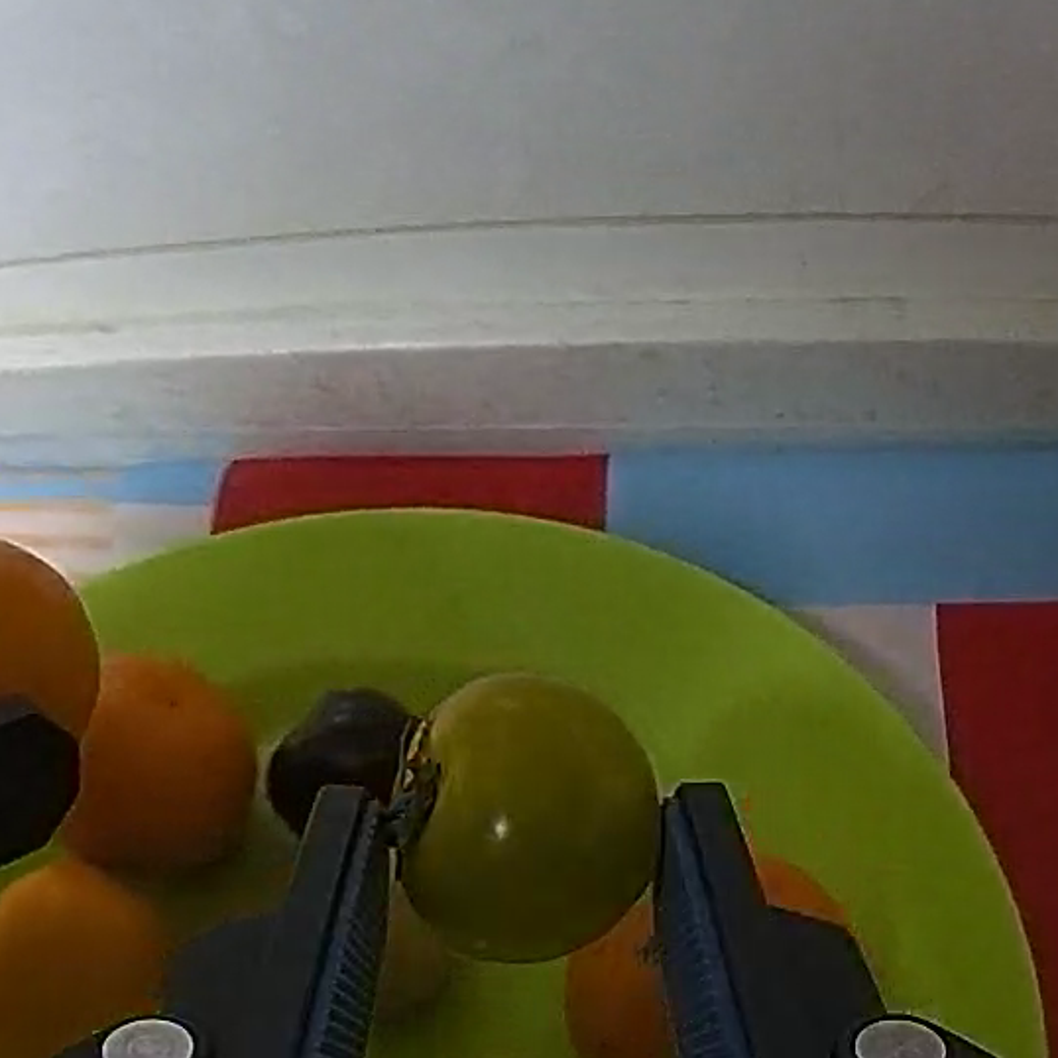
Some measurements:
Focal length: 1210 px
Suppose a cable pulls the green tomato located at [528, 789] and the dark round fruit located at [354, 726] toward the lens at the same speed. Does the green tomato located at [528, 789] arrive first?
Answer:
yes
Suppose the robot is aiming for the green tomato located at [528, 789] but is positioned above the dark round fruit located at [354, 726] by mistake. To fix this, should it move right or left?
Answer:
right
